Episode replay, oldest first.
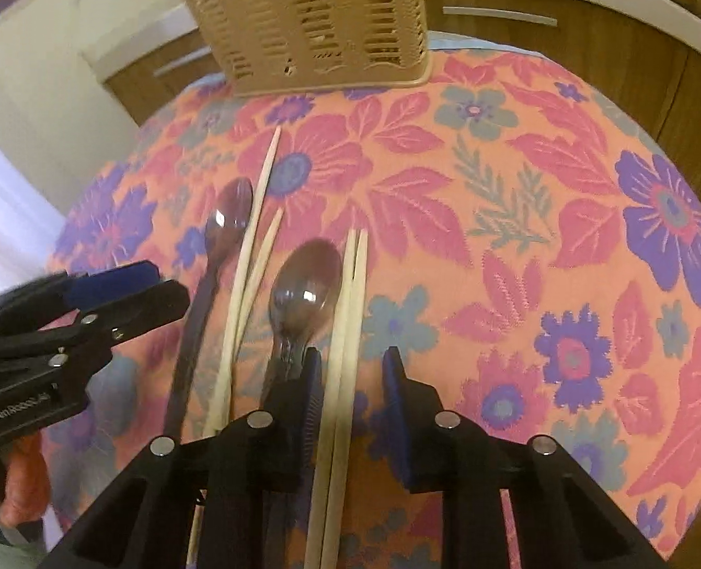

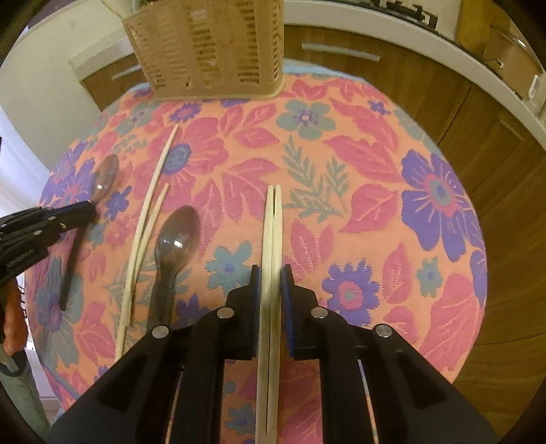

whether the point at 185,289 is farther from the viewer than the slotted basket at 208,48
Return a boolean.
false
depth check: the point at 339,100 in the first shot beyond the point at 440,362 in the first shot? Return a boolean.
true
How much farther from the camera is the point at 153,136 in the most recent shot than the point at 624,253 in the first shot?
3 inches
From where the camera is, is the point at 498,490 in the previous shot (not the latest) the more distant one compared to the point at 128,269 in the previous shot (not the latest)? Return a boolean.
false
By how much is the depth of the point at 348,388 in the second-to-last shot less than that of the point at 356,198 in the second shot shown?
1 inch
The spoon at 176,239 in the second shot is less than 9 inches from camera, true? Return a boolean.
true
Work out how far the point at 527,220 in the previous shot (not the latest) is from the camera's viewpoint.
about 6 inches
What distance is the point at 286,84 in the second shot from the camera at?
about 9 inches
